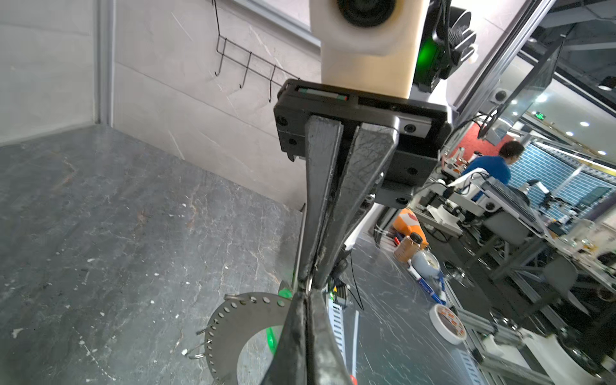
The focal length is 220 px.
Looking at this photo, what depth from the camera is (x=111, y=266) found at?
1.244ft

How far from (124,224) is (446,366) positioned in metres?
0.78

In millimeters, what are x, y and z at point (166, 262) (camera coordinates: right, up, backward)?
(-280, -149, -426)

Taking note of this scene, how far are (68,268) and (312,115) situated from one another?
486 mm

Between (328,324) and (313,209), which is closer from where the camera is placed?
(328,324)

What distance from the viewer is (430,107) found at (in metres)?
0.12

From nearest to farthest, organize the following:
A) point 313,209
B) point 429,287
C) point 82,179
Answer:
point 313,209 < point 82,179 < point 429,287

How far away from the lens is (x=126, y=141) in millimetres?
660

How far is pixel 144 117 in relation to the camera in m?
0.72

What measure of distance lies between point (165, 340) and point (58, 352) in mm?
117

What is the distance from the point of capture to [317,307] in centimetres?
8.2

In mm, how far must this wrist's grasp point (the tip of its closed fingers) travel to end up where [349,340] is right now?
457

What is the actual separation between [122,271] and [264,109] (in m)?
0.51

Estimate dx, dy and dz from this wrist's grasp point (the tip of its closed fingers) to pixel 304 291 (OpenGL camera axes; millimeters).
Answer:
(0, 6, 0)

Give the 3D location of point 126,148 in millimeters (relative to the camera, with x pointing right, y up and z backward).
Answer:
(-537, 94, -637)

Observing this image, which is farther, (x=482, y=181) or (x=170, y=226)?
(x=482, y=181)

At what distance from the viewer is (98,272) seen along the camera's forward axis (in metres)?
0.36

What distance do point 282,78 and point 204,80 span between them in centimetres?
24.3

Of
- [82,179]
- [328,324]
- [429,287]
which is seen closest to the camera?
[328,324]

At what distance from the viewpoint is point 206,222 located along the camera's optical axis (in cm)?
54.8

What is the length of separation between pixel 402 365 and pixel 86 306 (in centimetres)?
58.6

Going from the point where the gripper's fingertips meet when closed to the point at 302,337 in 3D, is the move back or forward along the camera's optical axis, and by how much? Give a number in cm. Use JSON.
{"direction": "back", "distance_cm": 2.6}

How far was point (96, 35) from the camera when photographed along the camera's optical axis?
603 mm

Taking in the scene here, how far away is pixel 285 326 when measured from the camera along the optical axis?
0.07 metres

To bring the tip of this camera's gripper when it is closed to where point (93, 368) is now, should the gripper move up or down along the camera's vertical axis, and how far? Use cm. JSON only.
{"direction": "down", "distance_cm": 17.6}

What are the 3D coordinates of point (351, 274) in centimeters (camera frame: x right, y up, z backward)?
(12.4, -24.5, -61.6)

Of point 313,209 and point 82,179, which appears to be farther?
point 82,179
